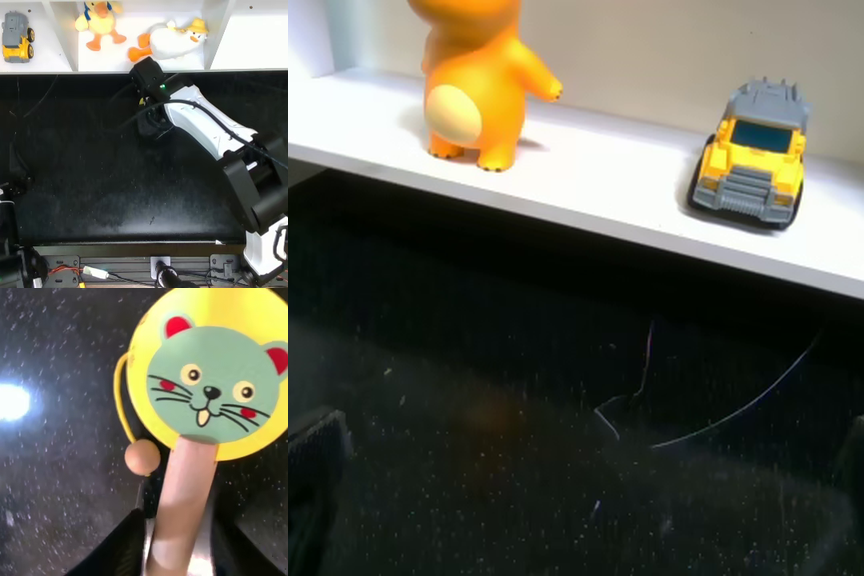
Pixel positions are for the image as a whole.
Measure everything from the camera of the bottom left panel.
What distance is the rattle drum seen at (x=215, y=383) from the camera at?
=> 0.072 m
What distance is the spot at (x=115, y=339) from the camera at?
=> 0.083 m
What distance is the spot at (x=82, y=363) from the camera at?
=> 0.089 m
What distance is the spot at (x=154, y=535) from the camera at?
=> 0.091 m
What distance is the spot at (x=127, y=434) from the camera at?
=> 0.092 m
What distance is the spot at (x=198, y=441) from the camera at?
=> 0.077 m
